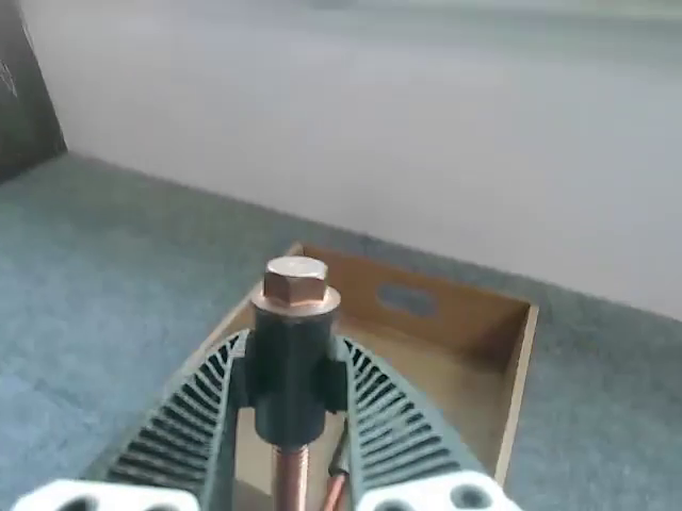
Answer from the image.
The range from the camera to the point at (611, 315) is 40.2 centimeters.
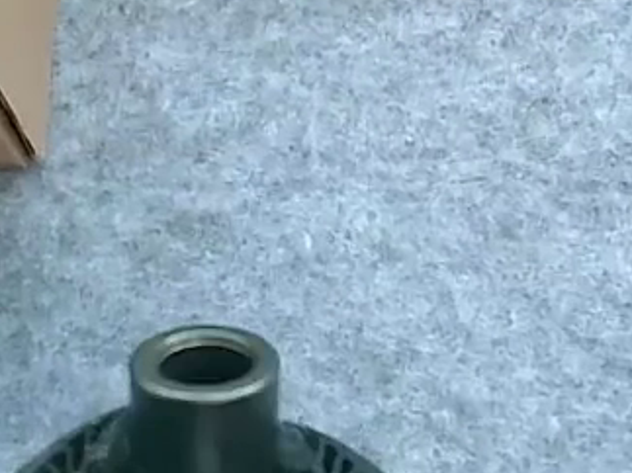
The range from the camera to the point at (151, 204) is 19.7 centimeters.
